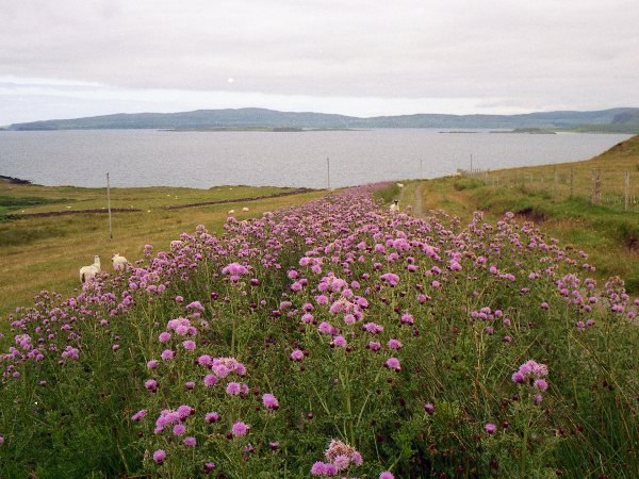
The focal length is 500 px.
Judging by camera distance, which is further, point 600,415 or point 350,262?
point 350,262

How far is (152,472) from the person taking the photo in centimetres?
418

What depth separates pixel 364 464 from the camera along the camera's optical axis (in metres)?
3.48

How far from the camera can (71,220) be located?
49.2m

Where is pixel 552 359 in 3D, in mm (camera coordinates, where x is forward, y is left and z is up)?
(6340, -2944, -1516)

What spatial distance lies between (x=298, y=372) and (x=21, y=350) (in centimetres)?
518

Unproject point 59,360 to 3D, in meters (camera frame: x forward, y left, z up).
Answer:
(7.04, 3.66, -1.70)

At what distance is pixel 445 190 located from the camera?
46.6 m

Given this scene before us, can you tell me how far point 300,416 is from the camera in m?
4.78

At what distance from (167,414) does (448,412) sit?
2229 mm

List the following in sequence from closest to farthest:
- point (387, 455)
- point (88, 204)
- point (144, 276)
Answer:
point (387, 455), point (144, 276), point (88, 204)

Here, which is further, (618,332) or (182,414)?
(618,332)

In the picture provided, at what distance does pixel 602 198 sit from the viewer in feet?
82.9

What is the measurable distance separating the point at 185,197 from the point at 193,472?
77.1 m

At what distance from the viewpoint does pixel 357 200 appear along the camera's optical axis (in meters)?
18.8

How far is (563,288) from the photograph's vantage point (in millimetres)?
6859

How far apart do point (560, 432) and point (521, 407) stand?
1.27 m

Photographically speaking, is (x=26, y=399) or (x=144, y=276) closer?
(x=26, y=399)

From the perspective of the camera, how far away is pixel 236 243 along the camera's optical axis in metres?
9.60

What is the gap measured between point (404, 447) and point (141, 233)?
3789 centimetres

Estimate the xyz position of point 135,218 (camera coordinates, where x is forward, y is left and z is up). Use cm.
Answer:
(4959, 1818, 206)

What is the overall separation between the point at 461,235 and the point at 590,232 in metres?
12.0

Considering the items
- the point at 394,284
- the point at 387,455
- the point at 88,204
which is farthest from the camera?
the point at 88,204
